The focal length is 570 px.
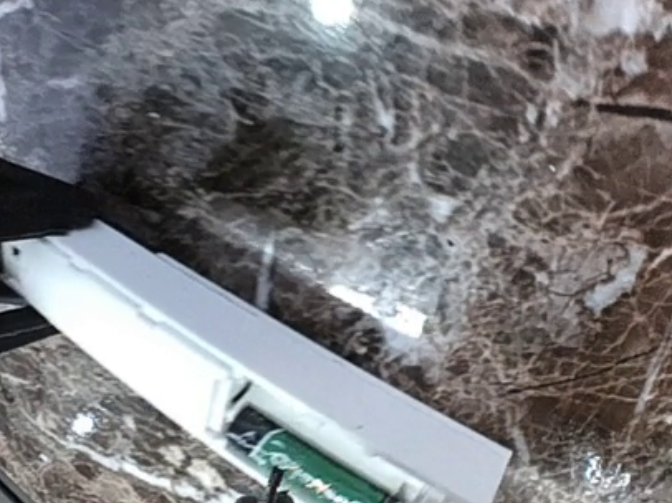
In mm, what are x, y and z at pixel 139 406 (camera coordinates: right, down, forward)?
(-63, 51, 172)

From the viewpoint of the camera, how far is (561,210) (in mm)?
101

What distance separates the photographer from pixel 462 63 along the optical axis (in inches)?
4.07

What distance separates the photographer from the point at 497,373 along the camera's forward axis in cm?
11.4

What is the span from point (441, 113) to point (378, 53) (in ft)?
0.059

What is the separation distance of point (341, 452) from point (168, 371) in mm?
44

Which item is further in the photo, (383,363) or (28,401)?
(28,401)

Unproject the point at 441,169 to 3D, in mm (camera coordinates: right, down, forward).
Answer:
(21, -16, 110)

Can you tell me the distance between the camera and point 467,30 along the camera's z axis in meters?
0.101

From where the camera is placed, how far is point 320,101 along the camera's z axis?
119 millimetres

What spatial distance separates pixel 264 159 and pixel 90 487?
162mm

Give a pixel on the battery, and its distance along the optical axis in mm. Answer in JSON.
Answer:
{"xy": [320, 475], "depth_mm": 114}

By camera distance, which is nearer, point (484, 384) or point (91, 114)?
point (484, 384)

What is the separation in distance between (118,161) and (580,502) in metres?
0.148

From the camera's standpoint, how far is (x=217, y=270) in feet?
0.467

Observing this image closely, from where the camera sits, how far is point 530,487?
116 mm

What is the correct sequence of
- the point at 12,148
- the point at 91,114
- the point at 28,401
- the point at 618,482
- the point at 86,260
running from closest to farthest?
the point at 618,482 → the point at 86,260 → the point at 91,114 → the point at 12,148 → the point at 28,401

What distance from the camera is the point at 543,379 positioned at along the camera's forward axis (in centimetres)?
11.0
